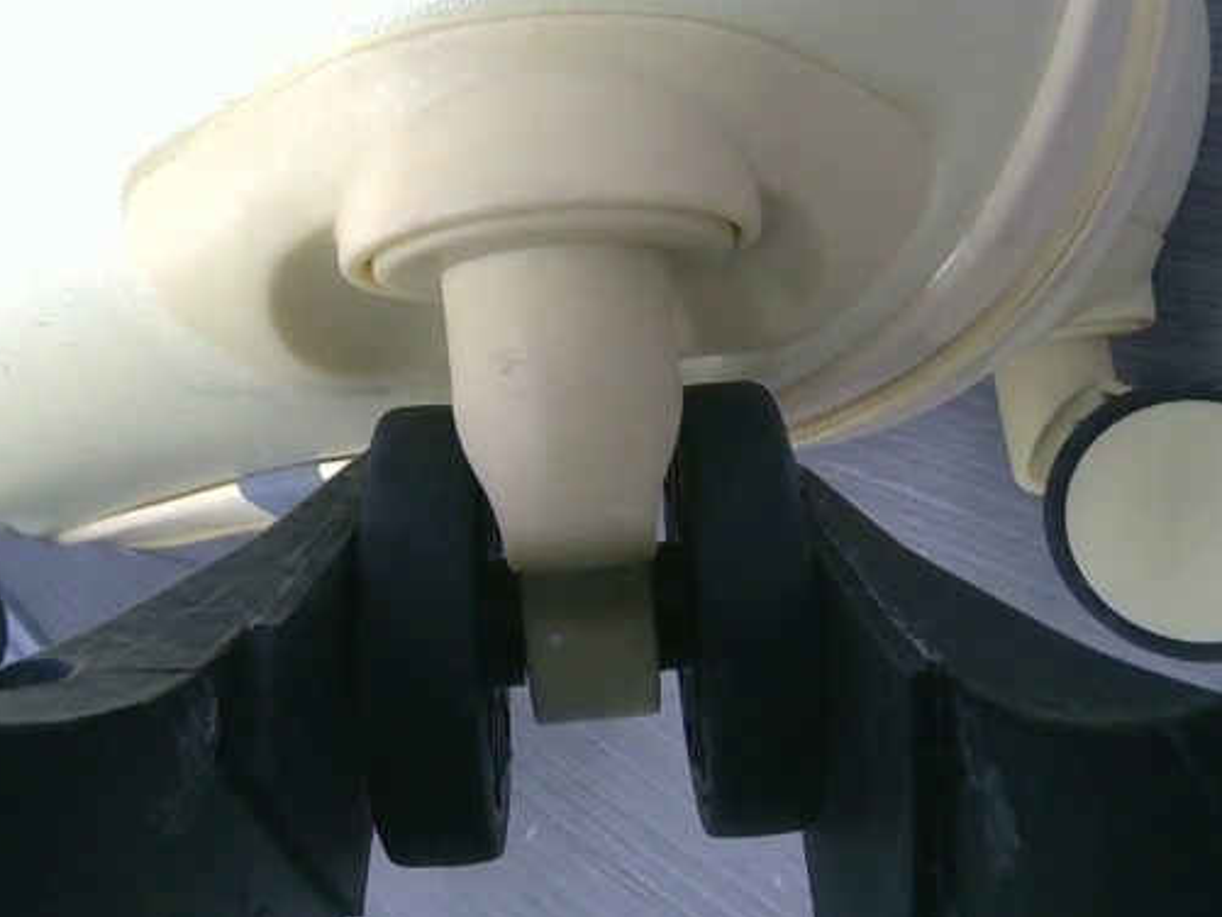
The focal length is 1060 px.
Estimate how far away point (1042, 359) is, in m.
0.230
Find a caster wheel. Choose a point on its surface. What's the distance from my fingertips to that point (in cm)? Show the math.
Where the fingertips would meet: at (590, 487), depth ~ 14.9 cm
Caster wheel: at (1203, 503), depth ~ 20.4 cm
Forward = object depth - fingertip depth = 20.4 - 14.9 = 5.5 cm
Right of the fingertips ~ 11.8 cm
Down from the fingertips ~ 1.0 cm
Straight-line distance = sqrt(forward**2 + right**2 + down**2) = sqrt(5.5**2 + 11.8**2 + 1.0**2) = 13.1 cm
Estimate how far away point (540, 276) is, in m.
0.105
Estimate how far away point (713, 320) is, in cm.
13.0
